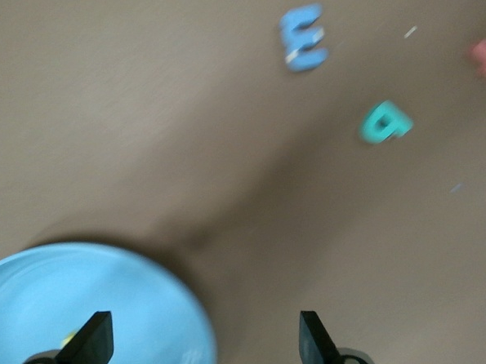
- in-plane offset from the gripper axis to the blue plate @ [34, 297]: left: 13.8 cm, down: 2.1 cm
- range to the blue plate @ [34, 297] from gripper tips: 15.8 cm
